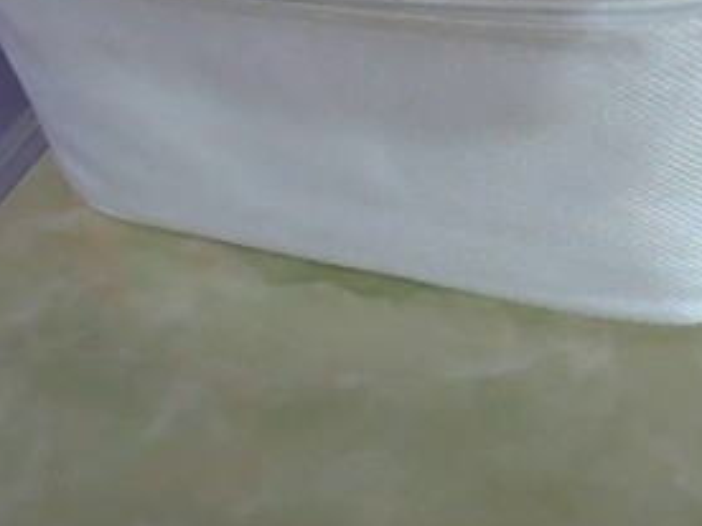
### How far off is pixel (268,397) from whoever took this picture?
23.4 cm

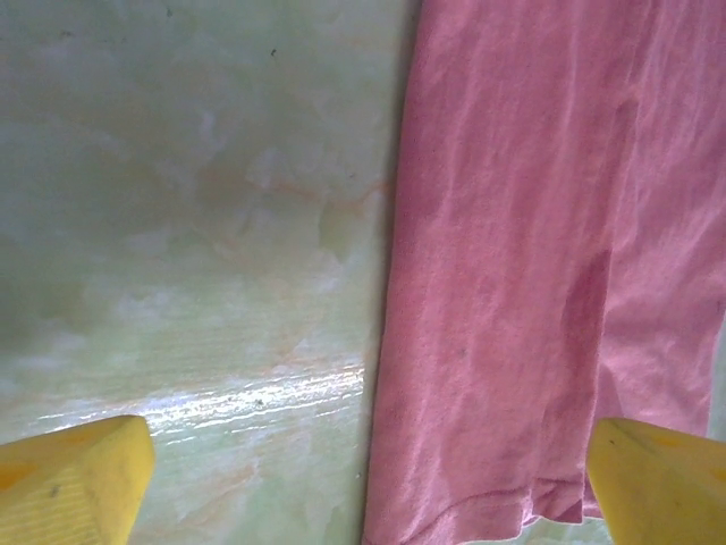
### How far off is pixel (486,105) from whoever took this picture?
16.8 cm

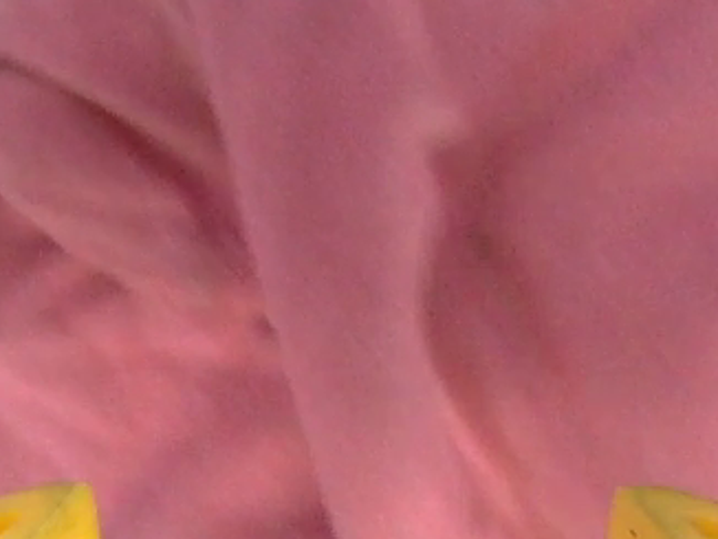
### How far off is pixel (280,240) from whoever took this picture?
17.5 cm

